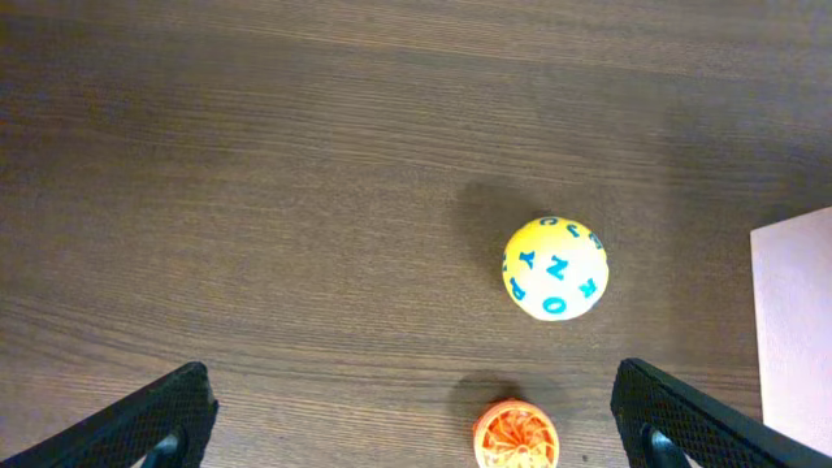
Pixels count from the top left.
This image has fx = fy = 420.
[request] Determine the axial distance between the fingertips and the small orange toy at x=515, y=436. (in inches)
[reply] 4.2 in
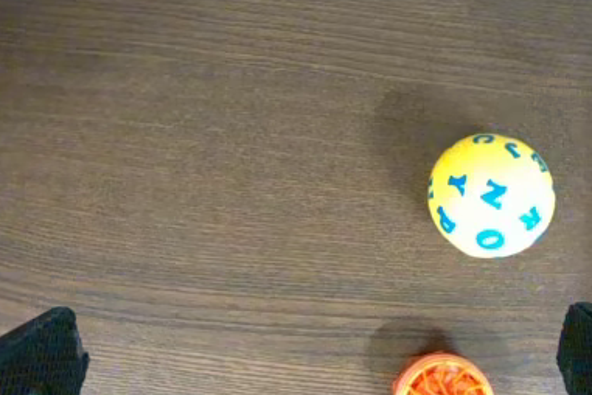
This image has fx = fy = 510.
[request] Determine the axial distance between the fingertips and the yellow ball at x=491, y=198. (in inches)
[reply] 5.5 in
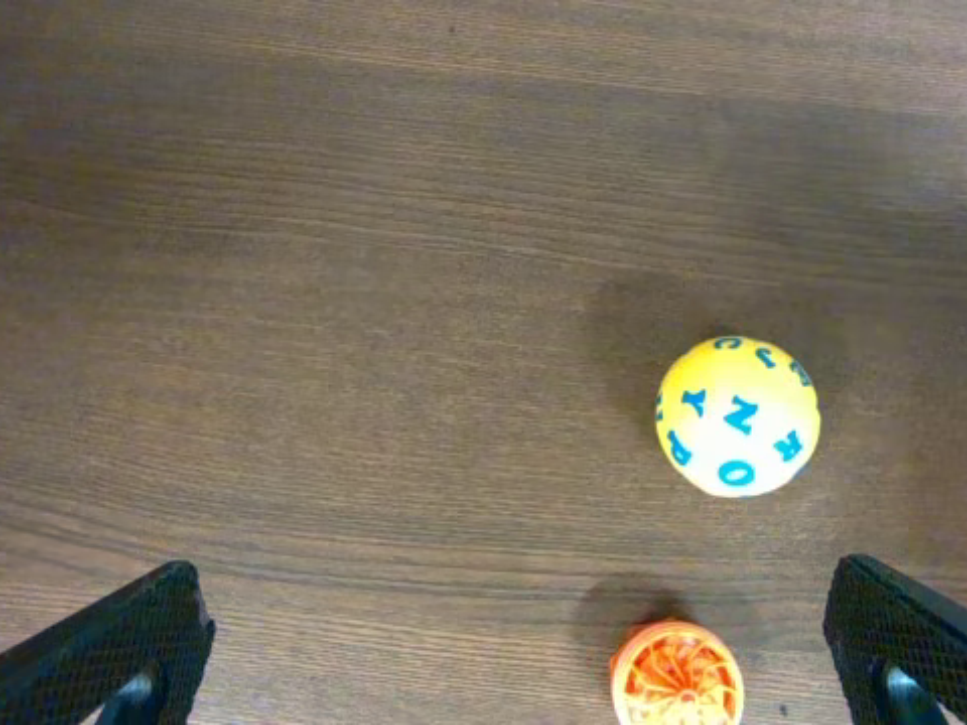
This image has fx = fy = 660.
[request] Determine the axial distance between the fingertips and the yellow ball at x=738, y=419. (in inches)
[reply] 5.5 in
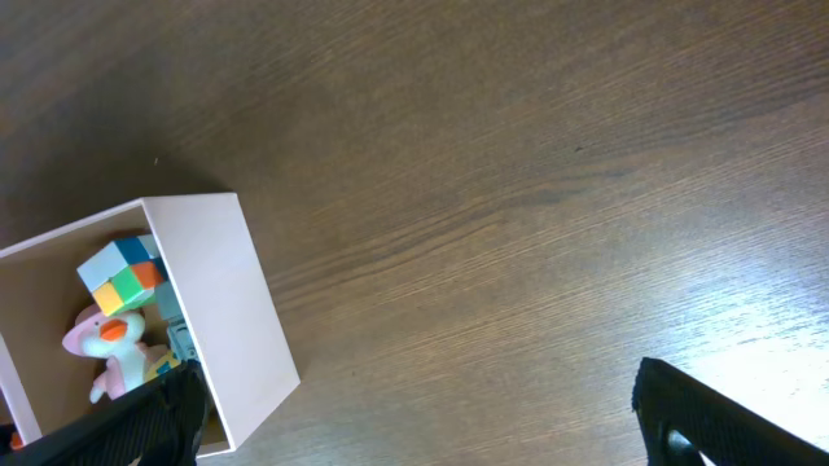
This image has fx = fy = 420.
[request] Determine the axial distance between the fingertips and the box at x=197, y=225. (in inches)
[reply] 9.2 in
